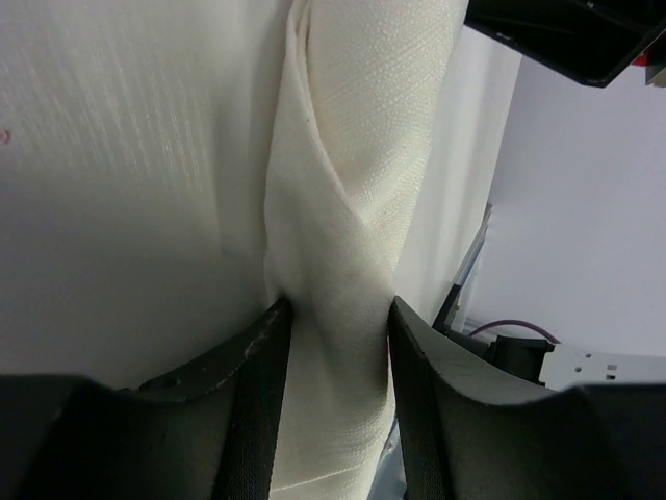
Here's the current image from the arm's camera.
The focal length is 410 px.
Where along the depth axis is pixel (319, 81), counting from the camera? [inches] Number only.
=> 4.2
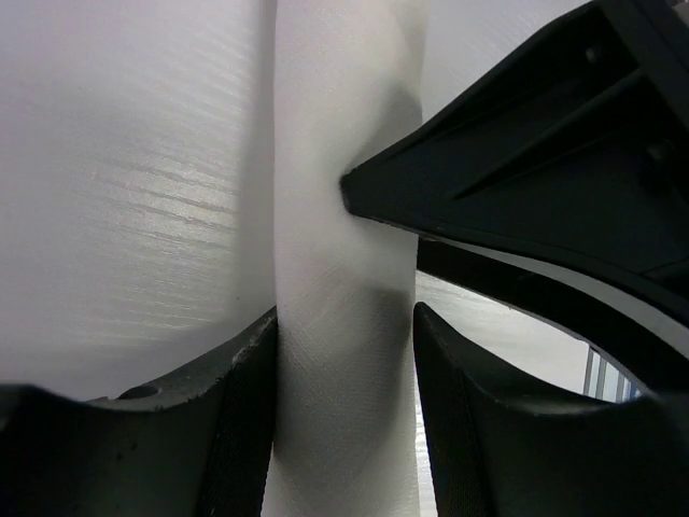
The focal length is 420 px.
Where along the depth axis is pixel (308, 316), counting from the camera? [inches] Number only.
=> 5.9
